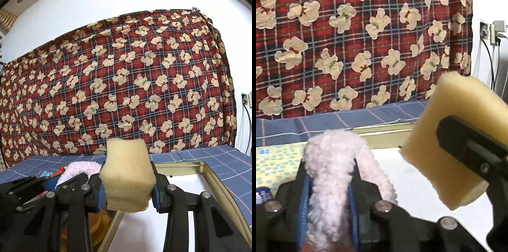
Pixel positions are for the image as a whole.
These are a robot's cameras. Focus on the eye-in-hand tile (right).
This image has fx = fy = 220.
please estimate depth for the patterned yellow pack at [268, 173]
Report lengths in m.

About 0.189 m

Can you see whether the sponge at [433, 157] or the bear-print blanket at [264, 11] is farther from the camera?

The bear-print blanket

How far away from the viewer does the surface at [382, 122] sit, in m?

About 0.494 m

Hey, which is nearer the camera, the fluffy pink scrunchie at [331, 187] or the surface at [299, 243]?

The surface at [299, 243]

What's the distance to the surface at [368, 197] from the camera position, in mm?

About 88 mm

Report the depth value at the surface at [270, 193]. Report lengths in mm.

About 164 mm

